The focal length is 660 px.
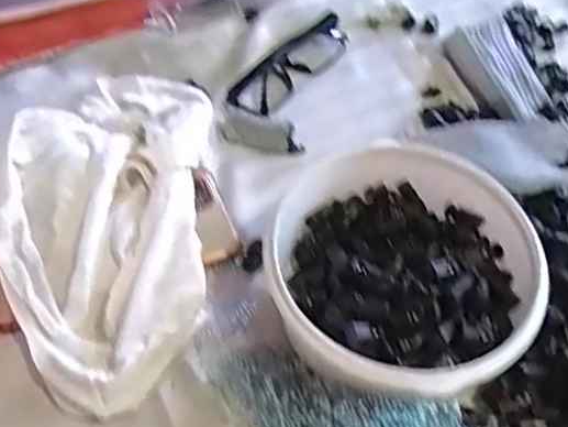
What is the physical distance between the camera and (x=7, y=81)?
1.876ft

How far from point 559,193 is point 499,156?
0.168 feet

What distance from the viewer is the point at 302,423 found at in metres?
0.379

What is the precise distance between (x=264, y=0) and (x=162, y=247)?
0.301 metres

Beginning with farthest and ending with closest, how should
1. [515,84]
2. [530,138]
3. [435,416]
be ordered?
[515,84] → [530,138] → [435,416]

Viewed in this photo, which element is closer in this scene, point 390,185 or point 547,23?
point 390,185

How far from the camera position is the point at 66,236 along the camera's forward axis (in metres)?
0.442

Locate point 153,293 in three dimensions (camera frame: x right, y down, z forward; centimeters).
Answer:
(-8.0, 4.9, 40.7)

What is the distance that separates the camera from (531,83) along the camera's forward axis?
55.9cm

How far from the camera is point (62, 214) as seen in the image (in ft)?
1.468

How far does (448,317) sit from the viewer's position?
372 millimetres

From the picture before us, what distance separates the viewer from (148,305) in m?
0.403

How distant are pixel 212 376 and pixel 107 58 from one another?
1.055 ft

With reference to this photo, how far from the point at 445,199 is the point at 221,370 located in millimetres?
189

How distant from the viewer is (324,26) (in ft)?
1.951

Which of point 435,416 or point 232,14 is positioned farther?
point 232,14

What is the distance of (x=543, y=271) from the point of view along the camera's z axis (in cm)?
37.1

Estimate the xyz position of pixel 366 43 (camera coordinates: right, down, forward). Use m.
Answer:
(0.076, -0.157, 0.605)

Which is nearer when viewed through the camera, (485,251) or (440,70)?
(485,251)

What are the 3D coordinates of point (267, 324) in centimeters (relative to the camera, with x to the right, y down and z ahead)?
(-1.1, 7.2, 42.8)

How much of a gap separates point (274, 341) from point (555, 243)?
204mm

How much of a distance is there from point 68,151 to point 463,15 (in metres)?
0.397

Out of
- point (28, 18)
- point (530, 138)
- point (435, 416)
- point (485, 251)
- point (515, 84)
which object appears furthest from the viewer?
point (28, 18)
